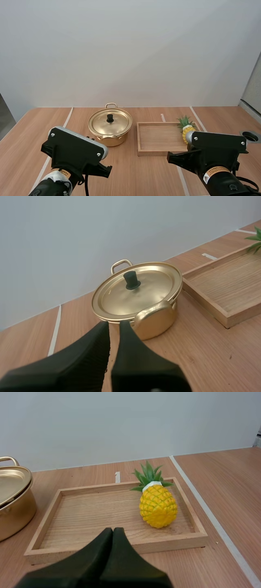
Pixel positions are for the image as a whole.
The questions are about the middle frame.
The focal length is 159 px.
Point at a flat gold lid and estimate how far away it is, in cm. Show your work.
Pixel: (136, 287)
Endpoints: (93, 310), (178, 270)
Span in pixels = √((178 - 93)² + (310 - 270)²) = 94 px
Real span ≈ 16.6 cm
Depth = focal length · real span / span in pixels = 159 · 16.6 / 94 = 28.1 cm
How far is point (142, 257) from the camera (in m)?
0.49
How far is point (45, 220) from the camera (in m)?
0.38
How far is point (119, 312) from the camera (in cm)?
25.1
